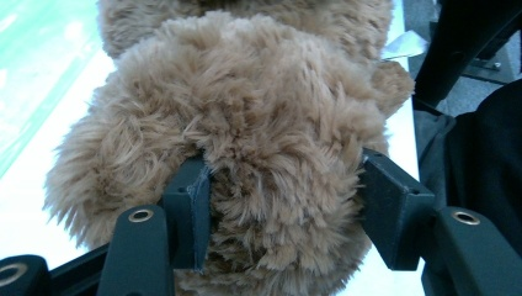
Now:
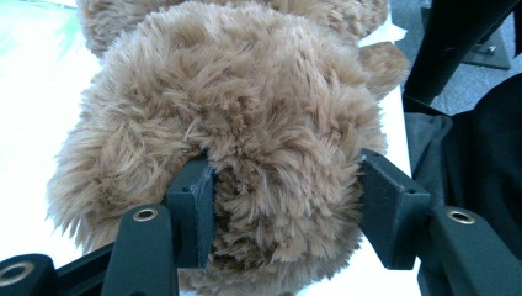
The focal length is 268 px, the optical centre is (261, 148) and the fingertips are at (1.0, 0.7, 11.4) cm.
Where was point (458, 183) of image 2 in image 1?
[460, 174]
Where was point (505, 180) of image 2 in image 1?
[505, 169]
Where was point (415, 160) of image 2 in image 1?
[420, 151]
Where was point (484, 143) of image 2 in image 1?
[486, 136]
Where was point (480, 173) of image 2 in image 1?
[481, 163]
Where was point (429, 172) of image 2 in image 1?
[432, 163]
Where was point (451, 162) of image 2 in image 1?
[453, 155]
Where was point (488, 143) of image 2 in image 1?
[491, 135]
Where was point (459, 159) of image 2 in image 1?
[462, 152]
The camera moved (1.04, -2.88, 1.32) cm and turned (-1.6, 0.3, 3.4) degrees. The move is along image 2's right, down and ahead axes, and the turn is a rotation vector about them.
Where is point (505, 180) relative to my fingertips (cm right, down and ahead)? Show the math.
Same point in image 1: (505, 169)
Lens distortion: small
Corrected for the turn = (505, 169) rotated by (1.6, -0.3, -3.4) degrees = (503, 147)
Disparity in y = 147 - 180 = -33 px
Pixels from centre = 147 - 148 = -1 px
Depth = (focal length × move down - pixels from centre × move ahead) / disparity = (268 × (-2.88) - (-1) × 1.32) / (-33) = (-771.84 - (-1.32)) / (-33) = -770.52 / (-33) = 23.3 cm
Right of the camera ≈ 21.5 cm
Down from the camera ≈ 2.9 cm
From the fingertips = (right, down, depth) - fingertips = (21.5, 2.9, 23.3) - (1.0, 0.7, 11.4) = (20.5, 2.2, 11.9) cm
Is that point where the fingertips would close? no
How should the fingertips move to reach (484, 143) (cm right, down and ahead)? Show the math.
Same point in image 1: (486, 136)
Lens distortion: small
Corrected for the turn = (486, 136) rotated by (1.6, -0.3, -3.4) degrees = (483, 115)
Disparity in y = 115 - 143 = -28 px
Pixels from centre = 115 - 148 = -33 px
Depth = (focal length × move down - pixels from centre × move ahead) / disparity = (268 × (-2.88) - (-33) × 1.32) / (-28) = (-771.84 - (-43.56)) / (-28) = -728.28 / (-28) = 26.0 cm
Right of the camera ≈ 21.9 cm
Down from the camera ≈ -0.4 cm
From the fingertips = (right, down, depth) - fingertips = (21.9, -0.4, 26.0) - (1.0, 0.7, 11.4) = (20.9, -1.1, 14.6) cm
Is that point where the fingertips would close? no
